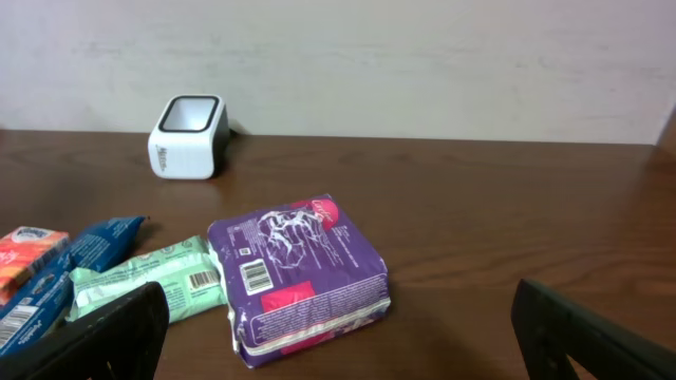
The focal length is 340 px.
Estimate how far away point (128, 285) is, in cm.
26.9
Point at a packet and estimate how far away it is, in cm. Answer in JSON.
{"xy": [176, 265], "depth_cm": 29.1}
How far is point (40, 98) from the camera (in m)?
0.594
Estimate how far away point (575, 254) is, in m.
0.360
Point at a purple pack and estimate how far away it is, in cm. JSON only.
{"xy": [303, 270], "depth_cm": 25.5}
